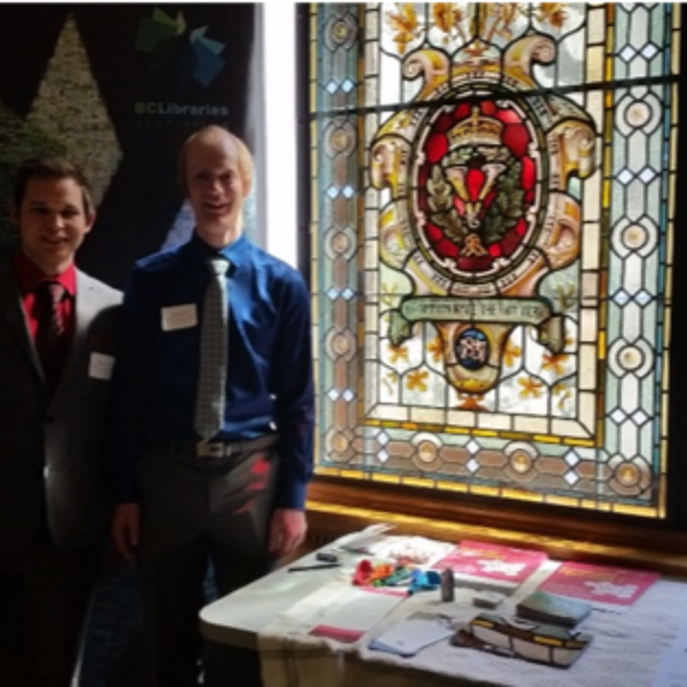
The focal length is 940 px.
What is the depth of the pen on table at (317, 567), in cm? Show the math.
Endpoints: (287, 570), (340, 564)
True size ~ 11.9 cm
Size in the image = sqrt((340 - 287)**2 + (570 - 564)**2) = 53 px
Distance = focal length * true size / size in the image = 940 * 11.9 / 53 = 211.1 cm
